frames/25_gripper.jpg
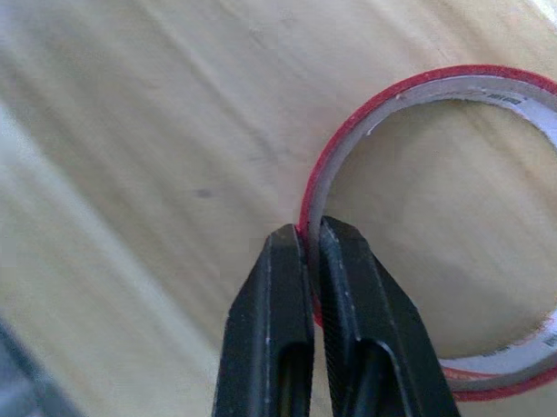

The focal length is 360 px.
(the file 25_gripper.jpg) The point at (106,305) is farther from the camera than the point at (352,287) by 4.0 centimeters.
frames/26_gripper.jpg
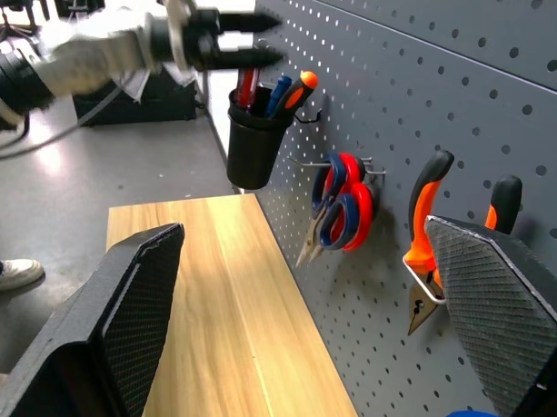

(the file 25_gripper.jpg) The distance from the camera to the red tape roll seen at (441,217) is 10.5 centimeters.
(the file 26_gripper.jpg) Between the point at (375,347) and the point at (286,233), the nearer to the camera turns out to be the point at (375,347).
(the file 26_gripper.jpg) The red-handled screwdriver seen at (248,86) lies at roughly 39.4 centimeters from the camera.
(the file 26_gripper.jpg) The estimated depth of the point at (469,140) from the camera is 23.0 centimeters.
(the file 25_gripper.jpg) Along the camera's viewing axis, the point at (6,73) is 11.4 centimeters out.
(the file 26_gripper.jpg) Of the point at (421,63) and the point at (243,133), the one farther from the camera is the point at (243,133).
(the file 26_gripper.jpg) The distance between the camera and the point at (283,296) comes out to 54.6 centimeters.
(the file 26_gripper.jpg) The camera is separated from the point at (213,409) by 40.1 centimeters.
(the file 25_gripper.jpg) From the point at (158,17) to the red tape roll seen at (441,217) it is 10.7 centimeters.
